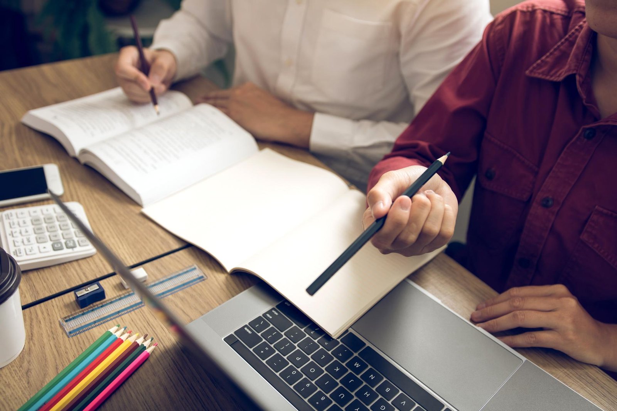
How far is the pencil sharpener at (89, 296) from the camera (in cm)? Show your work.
Opposite edges: (75, 300), (104, 290)
True span across the view ≈ 4.0 cm
Span in the image = √((104 − 75)² + (300 − 290)²) = 31 px
Focal length ≈ 450 px
Distance from the camera = focal length × true span ÷ span in the image = 450 × 4.0 ÷ 31 = 58.1 cm
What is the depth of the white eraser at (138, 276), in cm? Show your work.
Opposite edges: (121, 283), (146, 273)
True span across the view ≈ 3.9 cm
Span in the image = √((146 − 121)² + (283 − 273)²) = 27 px
Distance from the camera = focal length × true span ÷ span in the image = 450 × 3.9 ÷ 27 = 65.0 cm
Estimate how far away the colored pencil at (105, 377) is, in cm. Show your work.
Opposite edges: (146, 334), (70, 410)
True span across the view ≈ 11.8 cm
Span in the image = √((146 − 70)² + (410 − 334)²) = 107 px
Distance from the camera = focal length × true span ÷ span in the image = 450 × 11.8 ÷ 107 = 49.6 cm
